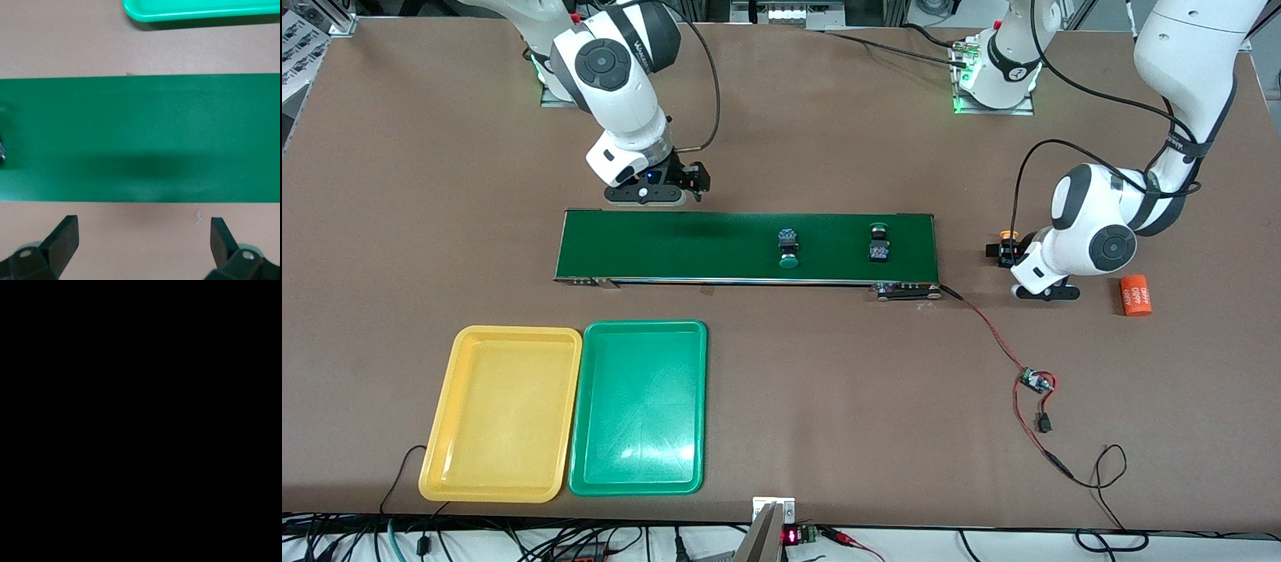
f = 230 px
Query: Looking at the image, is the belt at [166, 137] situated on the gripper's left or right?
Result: Right
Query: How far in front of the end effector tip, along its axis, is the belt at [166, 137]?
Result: 10.1 cm
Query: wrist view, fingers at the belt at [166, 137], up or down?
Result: Up
